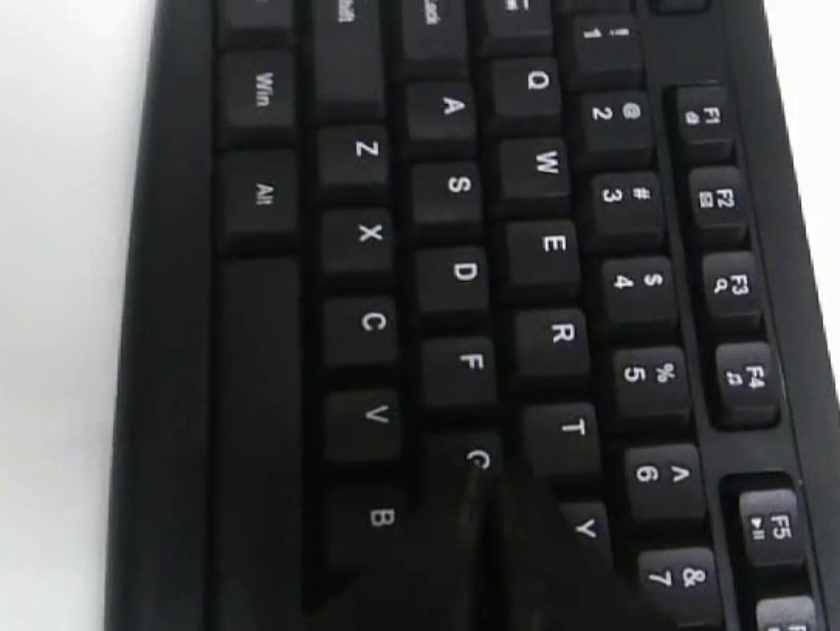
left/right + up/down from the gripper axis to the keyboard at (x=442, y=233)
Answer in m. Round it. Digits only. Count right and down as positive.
[-0.01, -0.04]

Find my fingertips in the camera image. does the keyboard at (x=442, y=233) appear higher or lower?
Higher.

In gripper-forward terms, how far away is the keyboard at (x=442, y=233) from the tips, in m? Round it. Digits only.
0.06

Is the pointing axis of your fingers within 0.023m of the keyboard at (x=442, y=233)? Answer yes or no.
No.

